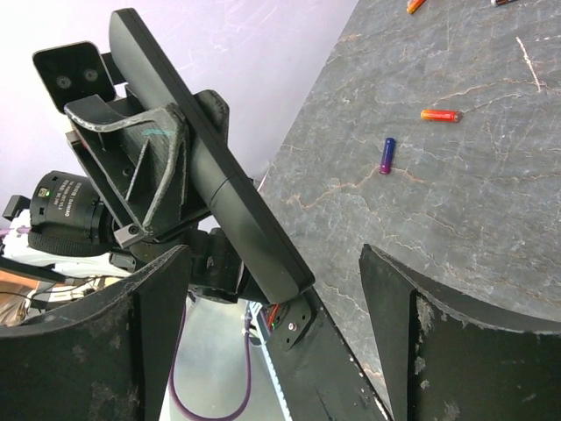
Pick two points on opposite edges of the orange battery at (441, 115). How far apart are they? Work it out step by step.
Actual size ≈ 4.2 cm
Edge pixels: (421, 113), (462, 117)
Size in the image = √((462 - 421)² + (117 - 113)²) = 41 px
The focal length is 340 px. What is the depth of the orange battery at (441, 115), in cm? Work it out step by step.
Depth = focal length · actual size / size in the image = 340 · 4.2 / 41 = 34.8 cm
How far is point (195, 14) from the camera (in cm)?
57.2
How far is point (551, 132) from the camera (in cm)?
25.7
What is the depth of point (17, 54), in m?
0.53
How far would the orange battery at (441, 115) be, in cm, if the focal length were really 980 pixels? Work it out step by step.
Depth = focal length · actual size / size in the image = 980 · 4.2 / 41 = 100.4 cm
